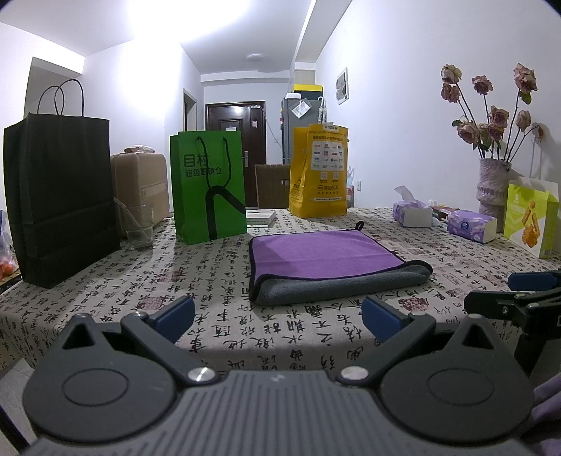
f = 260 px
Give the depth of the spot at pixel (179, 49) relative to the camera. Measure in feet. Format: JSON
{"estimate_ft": 9.1}
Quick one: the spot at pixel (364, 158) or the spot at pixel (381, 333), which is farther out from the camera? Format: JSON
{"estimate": "spot at pixel (364, 158)"}
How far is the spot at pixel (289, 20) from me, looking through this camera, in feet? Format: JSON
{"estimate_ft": 7.8}
